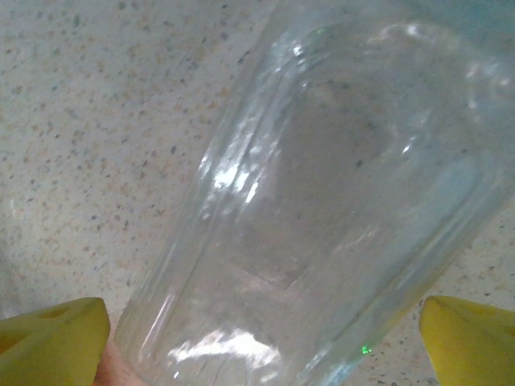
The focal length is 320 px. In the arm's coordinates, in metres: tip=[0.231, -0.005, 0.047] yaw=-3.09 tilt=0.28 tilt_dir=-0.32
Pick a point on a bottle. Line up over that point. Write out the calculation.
Bottle: pixel (356, 164)
Where the gripper would land: (287, 249)
Error right in the picture ≈ 0.024 m
Error up in the picture ≈ 0.037 m
Picture right, in the arm's axes = (cos(yaw), sin(yaw)) = (cos(-3.09), sin(-3.09)) = (-0.999, -0.052)
Picture up, in the arm's axes = (-sin(yaw), cos(yaw)) = (0.052, -0.999)
Move = error right × picture right + error up × picture up = 0.024 × (-0.999, -0.052) + 0.037 × (0.052, -0.999) = (-0.022, -0.038) m
Target = tip + move = (0.231, -0.005) + (-0.022, -0.038) = (0.209, -0.043) m
Length of the move = √((-0.022)² + (-0.038)²) = 0.044 m
Lined up before moving (within 0.02 m)? 0.044 ≥ 0.02, so no
